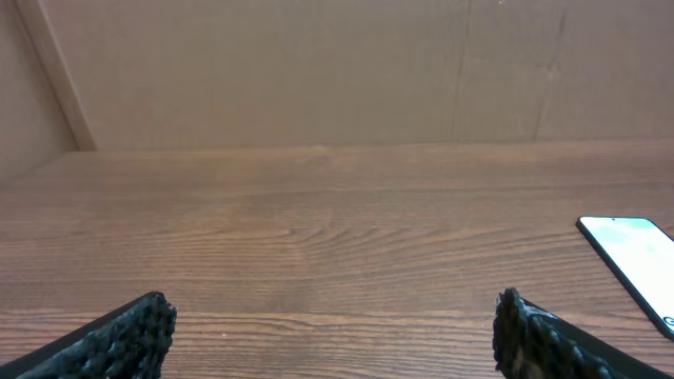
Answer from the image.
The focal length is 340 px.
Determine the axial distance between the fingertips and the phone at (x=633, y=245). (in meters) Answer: 0.214 m
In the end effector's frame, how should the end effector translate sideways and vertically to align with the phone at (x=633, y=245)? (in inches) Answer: right by 11.8 in, then down by 5.1 in
